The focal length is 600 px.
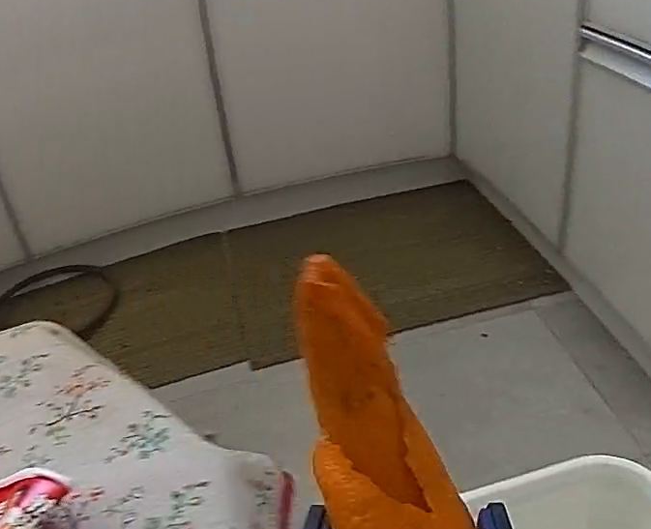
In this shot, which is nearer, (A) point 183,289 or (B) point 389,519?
(B) point 389,519

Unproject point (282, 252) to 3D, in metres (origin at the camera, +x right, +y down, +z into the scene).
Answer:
(-0.074, -0.021, 1.048)

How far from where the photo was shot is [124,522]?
0.323 meters

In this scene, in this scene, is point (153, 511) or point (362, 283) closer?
point (153, 511)

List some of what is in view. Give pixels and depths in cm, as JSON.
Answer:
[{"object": "white bin", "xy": [611, 477], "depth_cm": 30.0}, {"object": "orange peel", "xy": [389, 475], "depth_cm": 10.5}]

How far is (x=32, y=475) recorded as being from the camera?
0.992 ft

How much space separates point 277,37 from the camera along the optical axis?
933mm

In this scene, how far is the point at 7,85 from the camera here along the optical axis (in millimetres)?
854

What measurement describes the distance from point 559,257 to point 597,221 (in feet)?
0.608

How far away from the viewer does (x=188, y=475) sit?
35.1 centimetres

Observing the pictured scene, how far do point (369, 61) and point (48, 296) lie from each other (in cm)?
71.2

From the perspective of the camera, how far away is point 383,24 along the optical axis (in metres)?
0.956

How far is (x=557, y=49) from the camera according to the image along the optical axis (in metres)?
0.676

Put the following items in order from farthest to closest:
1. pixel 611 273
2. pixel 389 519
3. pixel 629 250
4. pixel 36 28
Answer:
pixel 36 28 > pixel 611 273 > pixel 629 250 > pixel 389 519

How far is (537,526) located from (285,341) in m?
0.570

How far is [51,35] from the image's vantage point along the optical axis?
32.92 inches

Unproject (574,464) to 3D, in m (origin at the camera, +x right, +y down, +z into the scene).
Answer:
(0.141, 0.111, 0.305)

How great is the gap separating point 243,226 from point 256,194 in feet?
0.252
